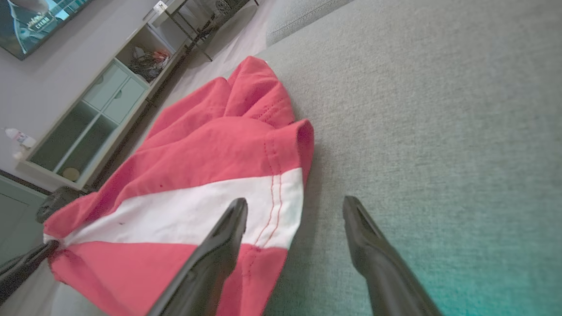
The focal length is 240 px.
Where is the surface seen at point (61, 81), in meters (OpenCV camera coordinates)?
(-1.766, -0.620, 1.979)

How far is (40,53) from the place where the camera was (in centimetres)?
188.6

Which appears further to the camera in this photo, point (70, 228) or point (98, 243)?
point (70, 228)

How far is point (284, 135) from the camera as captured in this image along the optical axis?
12.9cm

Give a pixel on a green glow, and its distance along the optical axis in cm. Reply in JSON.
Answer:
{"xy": [538, 300], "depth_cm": 7.3}

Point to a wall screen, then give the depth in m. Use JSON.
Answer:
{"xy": [33, 14], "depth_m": 1.815}

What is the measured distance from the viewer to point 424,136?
0.127 metres

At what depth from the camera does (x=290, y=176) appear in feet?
0.415

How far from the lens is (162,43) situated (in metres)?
2.305

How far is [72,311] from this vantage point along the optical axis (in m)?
0.295

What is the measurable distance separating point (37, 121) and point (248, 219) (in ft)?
8.306

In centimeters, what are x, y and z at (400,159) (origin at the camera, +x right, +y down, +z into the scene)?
(6.5, 0.1, 12.9)

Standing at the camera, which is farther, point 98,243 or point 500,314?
point 98,243

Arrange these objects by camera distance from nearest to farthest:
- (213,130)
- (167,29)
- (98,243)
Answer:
(213,130), (98,243), (167,29)

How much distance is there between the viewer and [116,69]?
203.5 cm

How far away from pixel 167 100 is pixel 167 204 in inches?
91.43

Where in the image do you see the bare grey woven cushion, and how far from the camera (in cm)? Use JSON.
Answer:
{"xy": [440, 110], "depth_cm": 13.0}

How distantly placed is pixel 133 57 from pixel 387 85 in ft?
9.047

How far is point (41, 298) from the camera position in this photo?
159.9 cm

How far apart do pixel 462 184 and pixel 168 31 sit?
2.791m
